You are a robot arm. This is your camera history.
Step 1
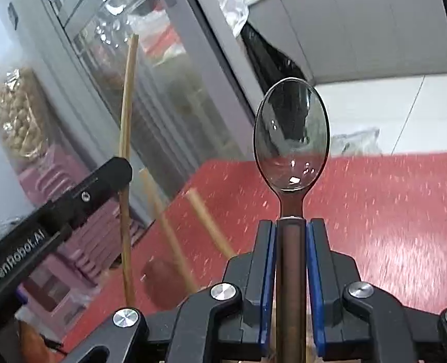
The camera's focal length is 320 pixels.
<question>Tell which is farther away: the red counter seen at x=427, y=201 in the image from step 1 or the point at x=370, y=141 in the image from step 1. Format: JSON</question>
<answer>{"estimate": "point at x=370, y=141 in the image from step 1"}</answer>
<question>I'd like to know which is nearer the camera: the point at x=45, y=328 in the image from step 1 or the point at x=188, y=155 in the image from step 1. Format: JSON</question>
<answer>{"estimate": "point at x=188, y=155 in the image from step 1"}</answer>
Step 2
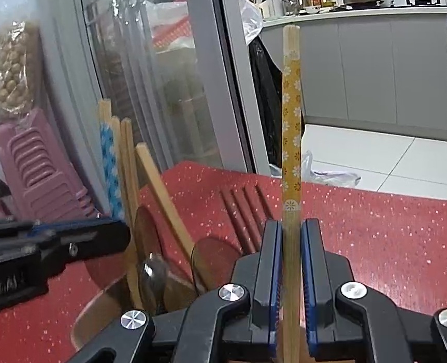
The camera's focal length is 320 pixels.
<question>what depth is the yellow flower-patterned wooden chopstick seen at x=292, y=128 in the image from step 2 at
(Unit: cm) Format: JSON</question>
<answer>{"estimate_cm": 13.2}</answer>
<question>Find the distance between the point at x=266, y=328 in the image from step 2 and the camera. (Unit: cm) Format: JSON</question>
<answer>{"estimate_cm": 7.2}</answer>
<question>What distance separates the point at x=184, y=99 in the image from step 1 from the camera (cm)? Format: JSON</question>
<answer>{"estimate_cm": 80.5}</answer>
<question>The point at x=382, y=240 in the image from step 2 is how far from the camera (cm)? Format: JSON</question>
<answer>{"estimate_cm": 33.7}</answer>
